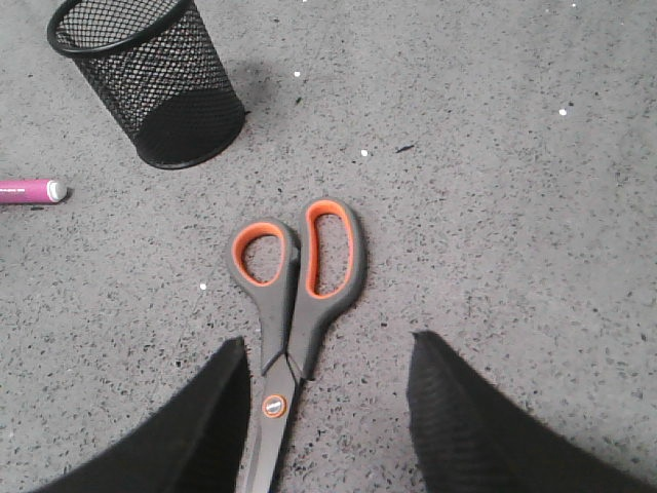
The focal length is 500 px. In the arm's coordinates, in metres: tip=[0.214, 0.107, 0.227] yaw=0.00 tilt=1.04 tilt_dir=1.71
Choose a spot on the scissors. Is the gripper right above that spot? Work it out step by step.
Scissors: at (298, 313)
Spot straight below the gripper: (403, 483)
Gap right in the image ~ -0.043 m
Gap up in the image ~ 0.078 m
Image right, in the arm's axes = (cos(yaw), sin(yaw)) = (cos(0.00), sin(0.00)) = (1.000, 0.000)
Image up, in the arm's axes = (-sin(yaw), cos(yaw)) = (0.000, 1.000)
Move = gap right * image right + gap up * image up = -0.043 * (1.000, 0.000) + 0.078 * (0.000, 1.000) = (-0.043, 0.078) m
Target = tip + move = (0.214, 0.107) + (-0.043, 0.078) = (0.171, 0.185) m
Length of the move = sqrt((-0.043)**2 + 0.078**2) = 0.089 m
Lined up (within 0.02 m)? 0.089 >= 0.02, so no
